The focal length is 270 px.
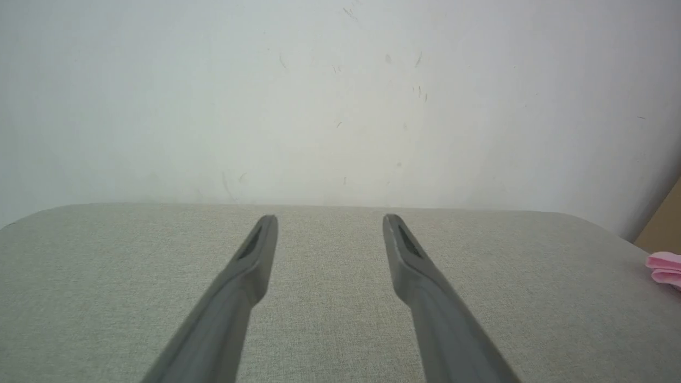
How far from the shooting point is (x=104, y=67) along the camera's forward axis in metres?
0.446

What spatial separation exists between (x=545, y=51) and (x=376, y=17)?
38.9 centimetres

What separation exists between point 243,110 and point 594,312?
60.0 cm

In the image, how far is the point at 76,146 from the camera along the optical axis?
49.4cm

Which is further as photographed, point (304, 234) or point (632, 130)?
point (632, 130)

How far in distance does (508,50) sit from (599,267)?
0.438 m

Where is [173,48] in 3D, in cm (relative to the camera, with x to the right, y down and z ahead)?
(-29.1, -24.8, 45.2)

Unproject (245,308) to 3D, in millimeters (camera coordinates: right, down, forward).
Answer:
(-27, 34, 78)

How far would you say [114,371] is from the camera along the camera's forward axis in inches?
7.45

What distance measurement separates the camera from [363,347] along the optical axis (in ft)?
0.746

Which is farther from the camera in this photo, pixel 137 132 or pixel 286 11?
pixel 137 132

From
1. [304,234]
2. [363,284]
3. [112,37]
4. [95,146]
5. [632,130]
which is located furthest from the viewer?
[632,130]

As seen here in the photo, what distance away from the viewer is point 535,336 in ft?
0.841

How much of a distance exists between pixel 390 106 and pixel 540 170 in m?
0.466

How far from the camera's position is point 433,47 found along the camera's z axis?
20.55 inches

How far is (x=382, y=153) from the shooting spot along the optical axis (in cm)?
60.8

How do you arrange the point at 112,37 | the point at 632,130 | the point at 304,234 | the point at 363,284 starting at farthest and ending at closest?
the point at 632,130 > the point at 112,37 > the point at 304,234 > the point at 363,284

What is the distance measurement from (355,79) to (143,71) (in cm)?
38.3

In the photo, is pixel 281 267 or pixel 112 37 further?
pixel 112 37

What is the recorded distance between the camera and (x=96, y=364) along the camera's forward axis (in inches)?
7.56

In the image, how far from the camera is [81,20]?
16.11 inches

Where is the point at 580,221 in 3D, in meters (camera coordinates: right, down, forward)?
(0.509, 0.065, 0.563)

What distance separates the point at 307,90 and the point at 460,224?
0.371m
